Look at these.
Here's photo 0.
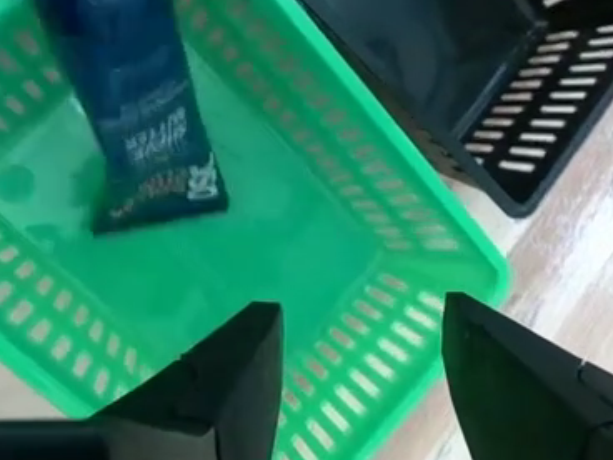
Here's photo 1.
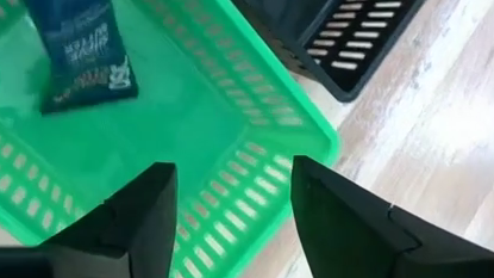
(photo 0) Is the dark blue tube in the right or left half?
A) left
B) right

A

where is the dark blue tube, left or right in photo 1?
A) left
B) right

A

